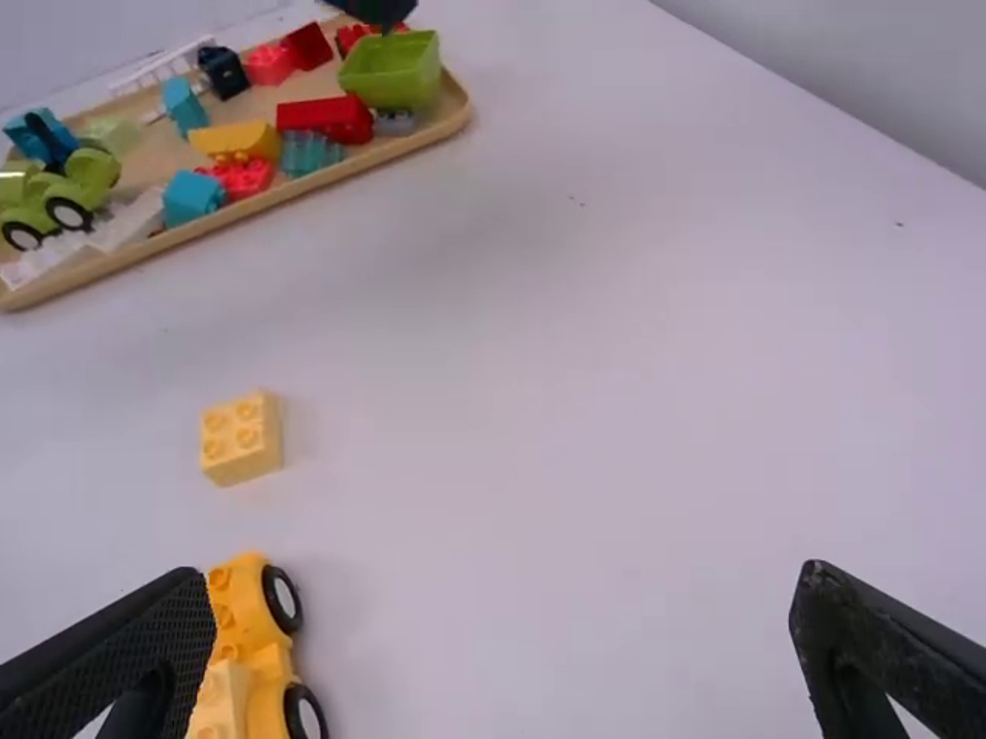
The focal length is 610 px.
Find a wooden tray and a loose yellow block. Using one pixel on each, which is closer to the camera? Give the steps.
Wooden tray: at (459, 114), depth ≈ 43.7 cm
Loose yellow block: at (239, 438), depth ≈ 27.9 cm
Comparison: 27.9 < 43.7
Closer: loose yellow block
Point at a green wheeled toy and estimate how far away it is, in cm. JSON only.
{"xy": [68, 197], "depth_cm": 41.2}
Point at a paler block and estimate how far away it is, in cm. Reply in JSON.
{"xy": [221, 705], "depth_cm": 18.9}
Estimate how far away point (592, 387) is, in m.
0.287
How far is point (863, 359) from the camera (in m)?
0.270
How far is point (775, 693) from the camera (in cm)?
19.9
